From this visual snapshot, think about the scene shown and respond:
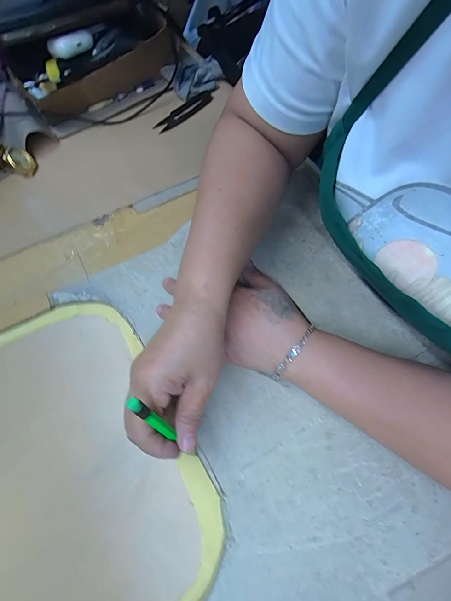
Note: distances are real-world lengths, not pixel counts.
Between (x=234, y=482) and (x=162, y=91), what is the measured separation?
0.511m

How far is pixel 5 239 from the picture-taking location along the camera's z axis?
367mm

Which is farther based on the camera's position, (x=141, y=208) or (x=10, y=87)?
(x=10, y=87)

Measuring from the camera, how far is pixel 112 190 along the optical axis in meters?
0.396

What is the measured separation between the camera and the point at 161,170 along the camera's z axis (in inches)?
16.05

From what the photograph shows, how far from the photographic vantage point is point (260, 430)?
0.260 m

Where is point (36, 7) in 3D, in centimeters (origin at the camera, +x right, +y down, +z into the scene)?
(-24.0, -37.3, 37.7)

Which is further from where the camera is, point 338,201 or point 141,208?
point 141,208

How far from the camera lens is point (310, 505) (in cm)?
23.9

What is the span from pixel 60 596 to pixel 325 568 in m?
0.199

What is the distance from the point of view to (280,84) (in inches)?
8.48

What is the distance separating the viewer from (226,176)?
24.9 cm

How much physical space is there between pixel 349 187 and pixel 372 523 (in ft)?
0.845

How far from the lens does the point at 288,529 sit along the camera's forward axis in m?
0.231

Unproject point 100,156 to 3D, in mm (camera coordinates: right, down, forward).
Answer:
(-173, -199, 409)

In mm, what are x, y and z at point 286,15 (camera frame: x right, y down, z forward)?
(40, -186, 194)

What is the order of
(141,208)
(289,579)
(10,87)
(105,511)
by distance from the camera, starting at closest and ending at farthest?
(289,579)
(105,511)
(141,208)
(10,87)

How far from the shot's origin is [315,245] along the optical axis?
0.336 m

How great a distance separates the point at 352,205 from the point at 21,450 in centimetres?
34.0

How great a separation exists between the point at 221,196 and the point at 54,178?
0.278 metres

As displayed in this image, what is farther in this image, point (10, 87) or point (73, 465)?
point (10, 87)

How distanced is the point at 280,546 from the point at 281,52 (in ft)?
1.184

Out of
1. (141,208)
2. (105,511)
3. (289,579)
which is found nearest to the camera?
(289,579)
